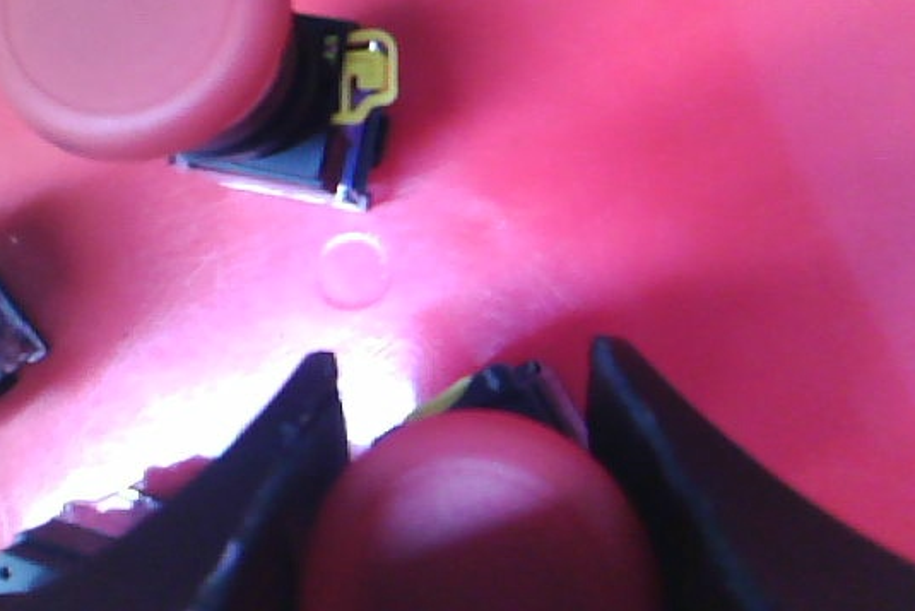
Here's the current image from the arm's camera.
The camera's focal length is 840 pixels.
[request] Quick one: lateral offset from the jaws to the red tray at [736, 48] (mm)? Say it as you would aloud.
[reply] fifty-one millimetres right
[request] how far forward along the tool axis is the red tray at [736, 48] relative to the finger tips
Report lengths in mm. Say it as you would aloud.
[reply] sixty-seven millimetres
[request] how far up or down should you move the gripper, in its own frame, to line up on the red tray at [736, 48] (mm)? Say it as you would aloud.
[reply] thirty-seven millimetres up
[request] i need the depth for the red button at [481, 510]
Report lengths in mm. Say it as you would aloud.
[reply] eighty-two millimetres
